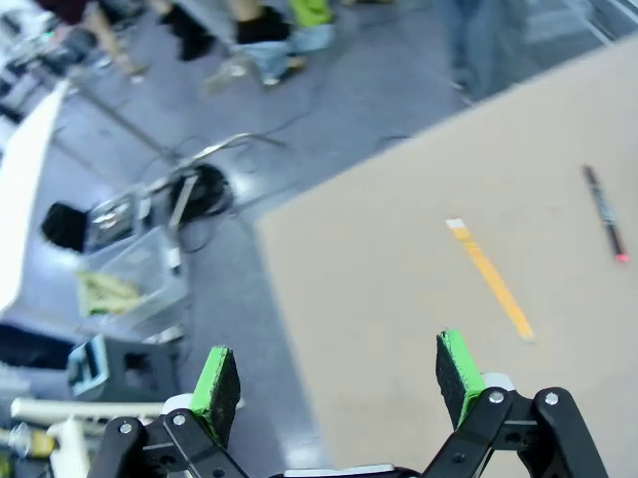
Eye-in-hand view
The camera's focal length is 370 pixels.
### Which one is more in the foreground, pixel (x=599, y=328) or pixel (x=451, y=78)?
pixel (x=599, y=328)

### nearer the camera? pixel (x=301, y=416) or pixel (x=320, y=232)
pixel (x=320, y=232)

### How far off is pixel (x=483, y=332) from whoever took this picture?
roughly 38.5 cm

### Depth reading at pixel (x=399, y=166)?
roughly 50.5 cm

